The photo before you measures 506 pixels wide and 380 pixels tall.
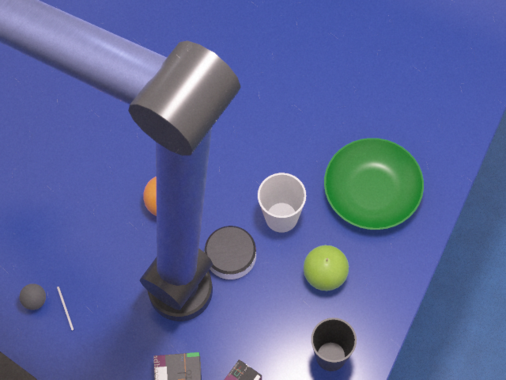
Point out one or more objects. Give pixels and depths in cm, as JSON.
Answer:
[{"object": "cup", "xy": [333, 343], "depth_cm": 189.4}, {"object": "ball", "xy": [32, 296], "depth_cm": 189.4}]

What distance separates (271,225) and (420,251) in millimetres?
252

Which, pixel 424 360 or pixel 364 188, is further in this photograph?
pixel 424 360

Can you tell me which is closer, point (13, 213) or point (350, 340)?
point (350, 340)

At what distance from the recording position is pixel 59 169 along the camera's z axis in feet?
6.649

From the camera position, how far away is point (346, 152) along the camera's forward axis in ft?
6.569

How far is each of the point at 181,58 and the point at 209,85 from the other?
4.1 cm

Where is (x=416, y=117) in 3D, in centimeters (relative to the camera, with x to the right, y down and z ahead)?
(28.6, -12.7, 205.3)

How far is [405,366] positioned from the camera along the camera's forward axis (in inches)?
100.12

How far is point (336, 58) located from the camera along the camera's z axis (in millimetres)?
2101

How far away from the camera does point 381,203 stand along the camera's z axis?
1.987 meters

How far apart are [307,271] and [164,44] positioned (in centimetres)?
51.6

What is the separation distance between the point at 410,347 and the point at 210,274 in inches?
30.20

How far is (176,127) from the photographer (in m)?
1.159

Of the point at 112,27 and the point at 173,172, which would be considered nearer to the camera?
the point at 173,172

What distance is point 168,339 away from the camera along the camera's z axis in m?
1.906

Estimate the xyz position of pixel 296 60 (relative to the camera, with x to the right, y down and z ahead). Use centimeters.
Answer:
(7.9, -23.2, 210.1)

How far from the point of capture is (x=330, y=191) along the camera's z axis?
197.5 centimetres
